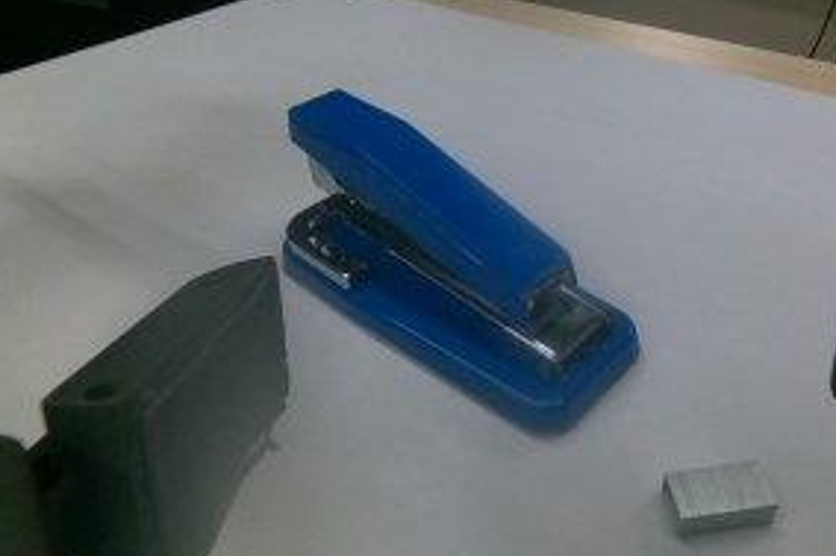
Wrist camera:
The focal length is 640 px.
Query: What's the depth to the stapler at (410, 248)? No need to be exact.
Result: 21 cm
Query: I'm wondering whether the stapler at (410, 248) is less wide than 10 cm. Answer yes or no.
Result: yes
